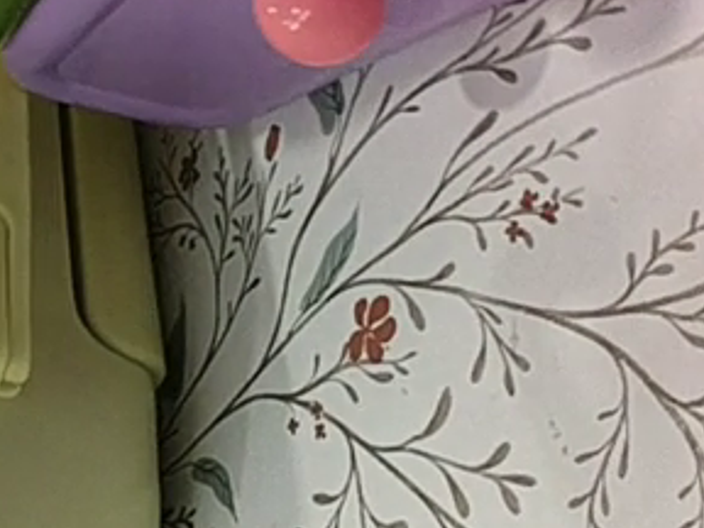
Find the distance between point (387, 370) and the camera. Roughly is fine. 18 cm.
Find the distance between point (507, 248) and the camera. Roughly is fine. 16 cm.
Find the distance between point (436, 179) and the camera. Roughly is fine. 17 cm.
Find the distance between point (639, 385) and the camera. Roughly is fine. 13 cm.
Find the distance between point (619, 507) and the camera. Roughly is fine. 13 cm.
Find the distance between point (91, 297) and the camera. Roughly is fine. 23 cm.
